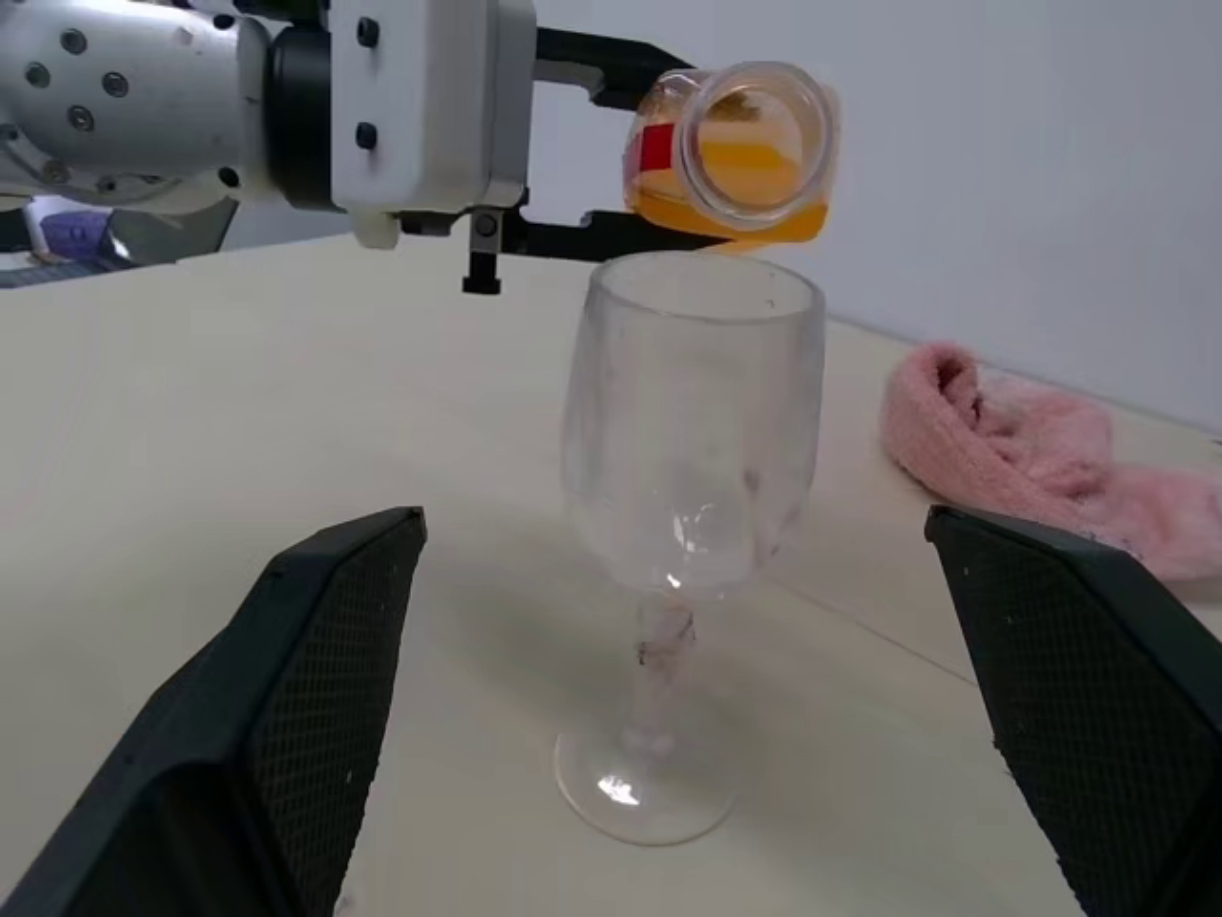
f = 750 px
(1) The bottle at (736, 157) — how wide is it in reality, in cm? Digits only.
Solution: 5.5
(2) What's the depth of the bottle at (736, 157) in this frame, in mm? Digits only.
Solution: 185
